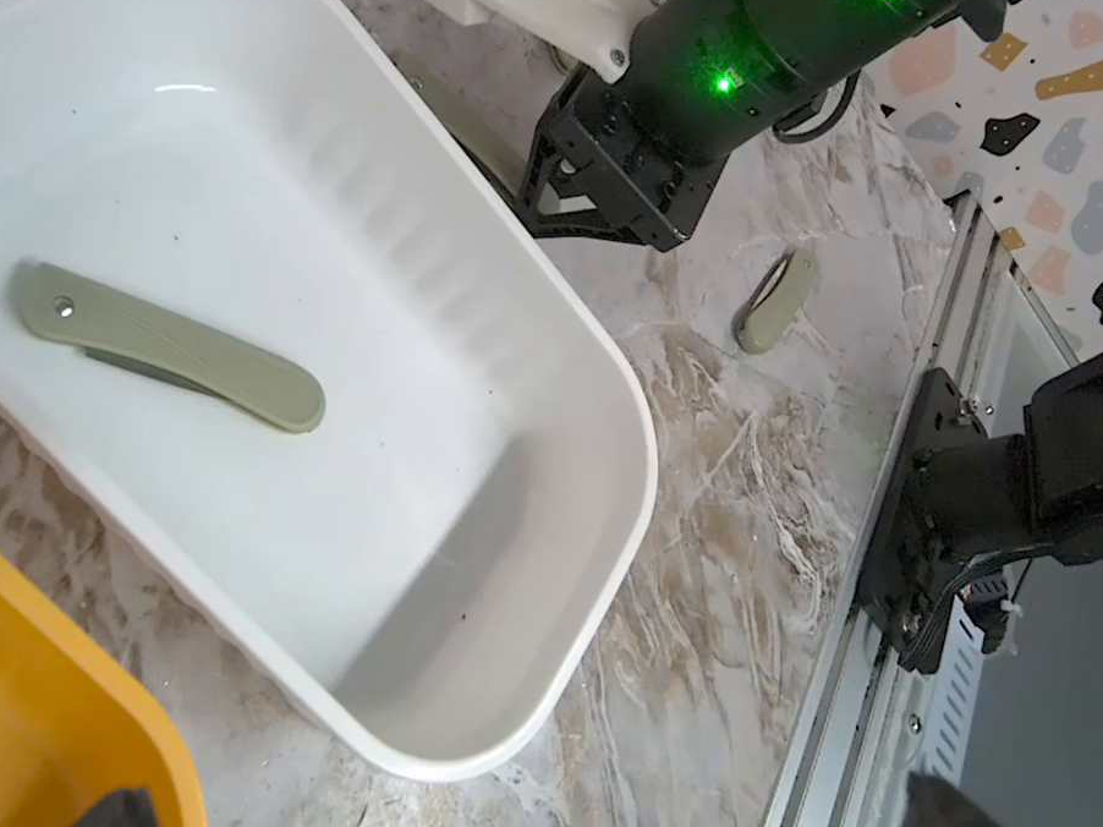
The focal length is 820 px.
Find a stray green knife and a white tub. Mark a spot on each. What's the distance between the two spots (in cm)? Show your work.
Stray green knife: at (147, 340), depth ≈ 26.1 cm
White tub: at (155, 126), depth ≈ 29.2 cm
Offset in the image plane ≈ 7.2 cm
Depth offset = 29.2 - 26.1 = 3.1 cm
Straight-line distance = sqrt(offset in the image plane^2 + depth offset^2) = sqrt(7.2^2 + 3.1^2) = 7.8 cm
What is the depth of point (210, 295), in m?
0.289
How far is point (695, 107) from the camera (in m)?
0.289
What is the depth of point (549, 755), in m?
0.323
